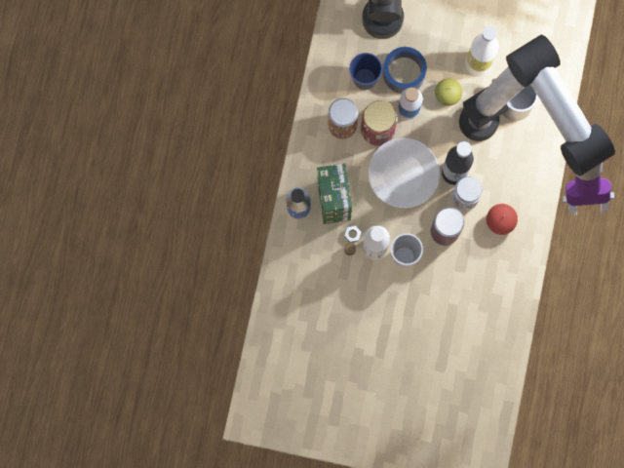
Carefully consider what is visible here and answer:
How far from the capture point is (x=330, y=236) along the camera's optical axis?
10.556ft

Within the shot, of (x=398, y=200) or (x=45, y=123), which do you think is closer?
(x=398, y=200)

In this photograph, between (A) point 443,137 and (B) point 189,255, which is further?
(B) point 189,255

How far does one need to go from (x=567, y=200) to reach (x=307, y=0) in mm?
1622

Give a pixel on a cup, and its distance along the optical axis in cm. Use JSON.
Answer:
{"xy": [366, 70], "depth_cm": 328.0}

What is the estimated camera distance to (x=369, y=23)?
3267 mm

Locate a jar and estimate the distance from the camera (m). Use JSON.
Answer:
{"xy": [467, 193], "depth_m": 3.131}

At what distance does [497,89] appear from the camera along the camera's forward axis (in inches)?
111.85

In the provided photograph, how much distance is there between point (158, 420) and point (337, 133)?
3.892ft

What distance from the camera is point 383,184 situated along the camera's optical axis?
323.0cm

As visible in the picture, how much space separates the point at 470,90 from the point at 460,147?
304mm

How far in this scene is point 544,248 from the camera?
10.524ft

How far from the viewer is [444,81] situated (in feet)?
10.58

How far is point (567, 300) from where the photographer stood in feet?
13.21

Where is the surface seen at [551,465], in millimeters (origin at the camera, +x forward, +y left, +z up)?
(3949, -665, -643)

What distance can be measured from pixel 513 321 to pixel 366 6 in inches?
31.34

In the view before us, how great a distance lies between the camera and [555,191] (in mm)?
3230

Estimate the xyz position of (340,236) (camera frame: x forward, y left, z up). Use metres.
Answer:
(3.217, -0.065, -0.006)
